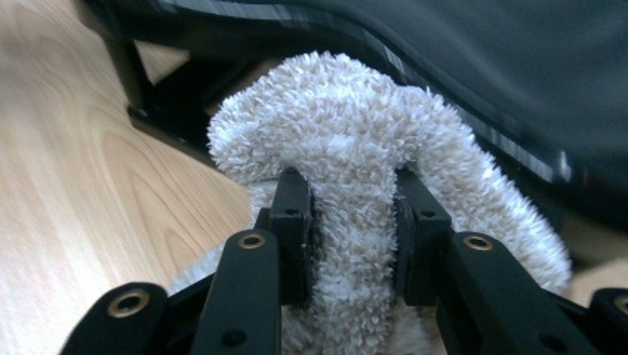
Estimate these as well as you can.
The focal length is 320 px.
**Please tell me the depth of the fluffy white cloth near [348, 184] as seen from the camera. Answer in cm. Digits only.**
9.0

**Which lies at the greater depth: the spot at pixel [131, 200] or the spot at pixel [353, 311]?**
spot at pixel [131, 200]

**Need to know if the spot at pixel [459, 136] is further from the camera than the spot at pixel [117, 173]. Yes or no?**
No

